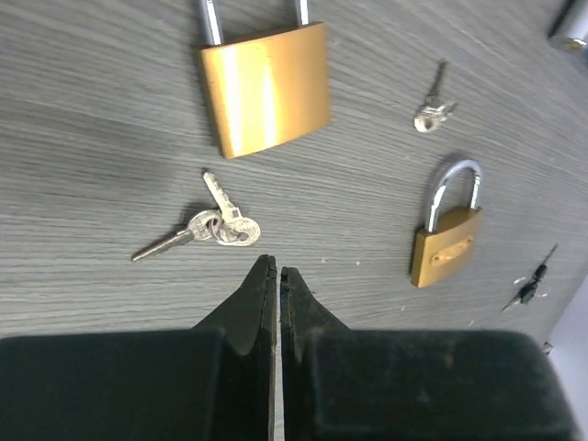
Counting pixel rows from the top of the image, which of the small silver key @ 435,110 or the brass padlock @ 446,236 has the higher row index?
the brass padlock

If the gripper moved sideways into the small silver key @ 435,110, which side of the gripper, right or left, would trail behind the contact, as the camera sees it?
left

If y grows downward from the top of the photo, does the brass padlock @ 446,236 have a smaller y than the small silver key @ 435,110?
no

